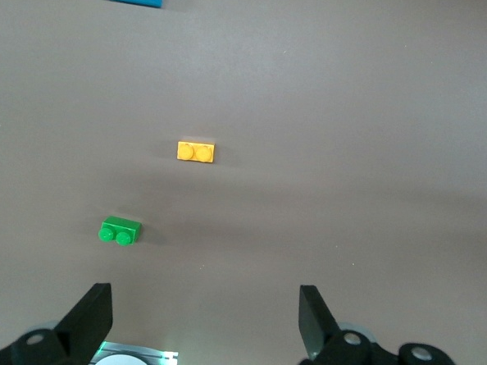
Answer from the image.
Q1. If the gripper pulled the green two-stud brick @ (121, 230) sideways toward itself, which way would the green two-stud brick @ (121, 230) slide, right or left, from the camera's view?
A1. right

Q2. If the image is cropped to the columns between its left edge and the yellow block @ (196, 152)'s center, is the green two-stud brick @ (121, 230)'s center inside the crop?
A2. yes

